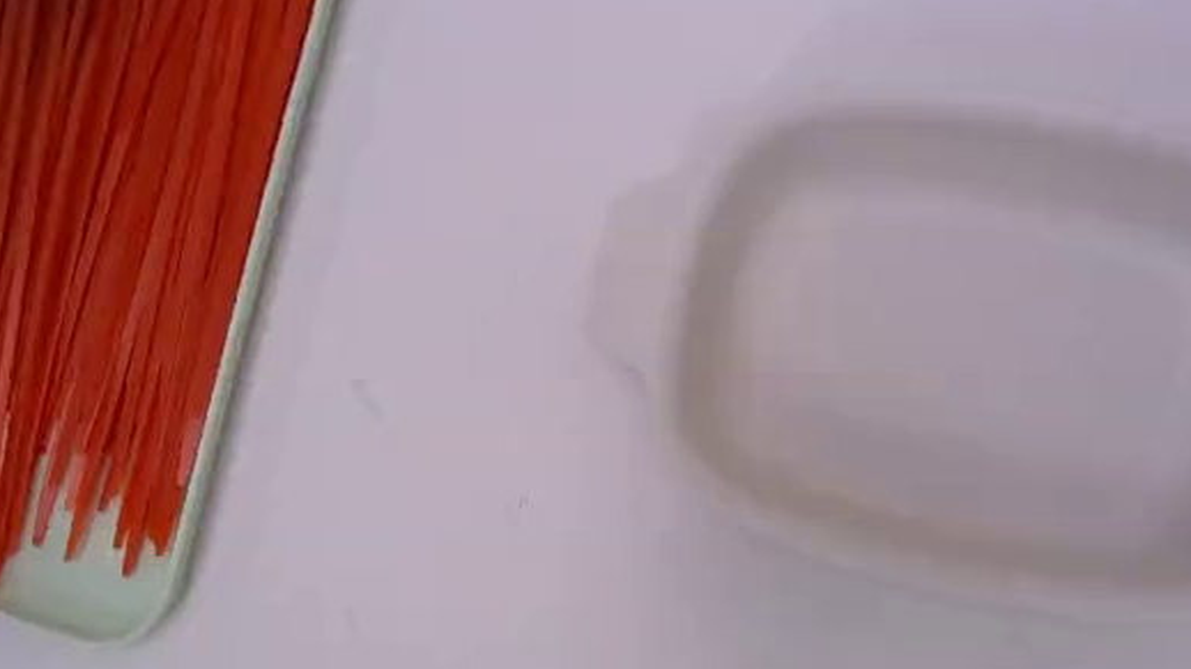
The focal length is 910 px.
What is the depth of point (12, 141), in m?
0.361
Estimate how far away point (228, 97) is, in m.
0.345
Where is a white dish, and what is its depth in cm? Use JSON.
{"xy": [992, 355], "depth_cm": 29.9}
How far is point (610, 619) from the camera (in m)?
0.320
